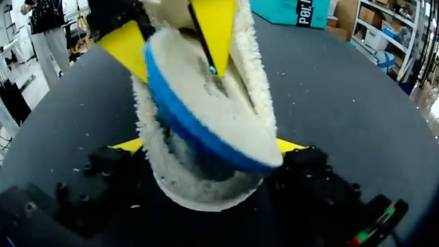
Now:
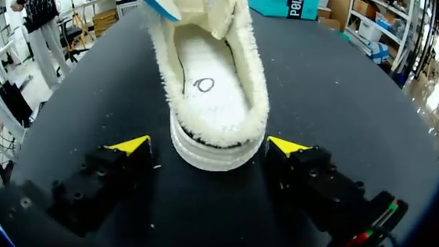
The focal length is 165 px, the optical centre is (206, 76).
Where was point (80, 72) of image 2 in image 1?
[69, 79]
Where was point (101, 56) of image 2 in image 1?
[95, 63]
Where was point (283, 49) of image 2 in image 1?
[294, 61]
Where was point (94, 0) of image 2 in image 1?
hidden
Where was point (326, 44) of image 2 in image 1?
[338, 55]
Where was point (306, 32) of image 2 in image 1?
[317, 41]
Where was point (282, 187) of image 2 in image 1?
on the gripper
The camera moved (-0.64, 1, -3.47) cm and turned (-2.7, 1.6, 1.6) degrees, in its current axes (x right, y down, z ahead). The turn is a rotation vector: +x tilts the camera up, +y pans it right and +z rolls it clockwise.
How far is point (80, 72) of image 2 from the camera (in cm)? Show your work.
In image 1: (69, 79)
Lens distortion: too large to triangulate
Depth by eye ~ 22.6 cm
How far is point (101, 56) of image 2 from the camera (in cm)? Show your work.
In image 1: (95, 63)
Lens distortion: too large to triangulate
Depth by eye ~ 26.8 cm
